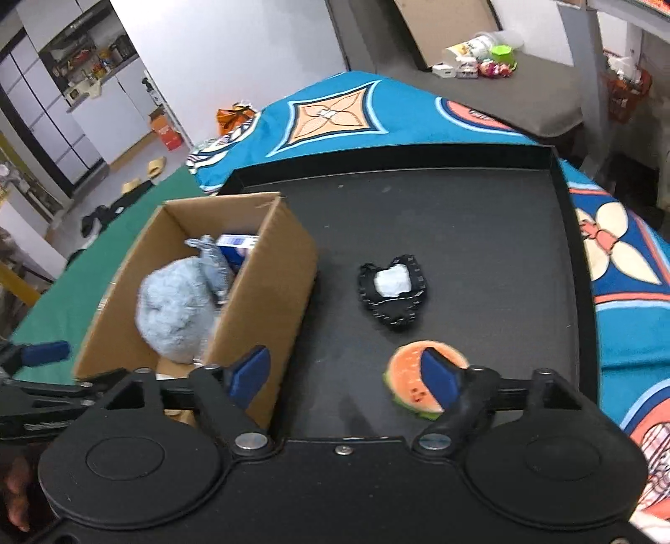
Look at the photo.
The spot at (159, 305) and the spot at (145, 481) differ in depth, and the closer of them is the spot at (145, 481).
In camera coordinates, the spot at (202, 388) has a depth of 7.8 centimetres.
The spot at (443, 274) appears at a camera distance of 24.5 centimetres.
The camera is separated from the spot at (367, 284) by 24.2 centimetres.
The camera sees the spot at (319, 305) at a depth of 26.3 centimetres.
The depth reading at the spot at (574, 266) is 20.4 centimetres.
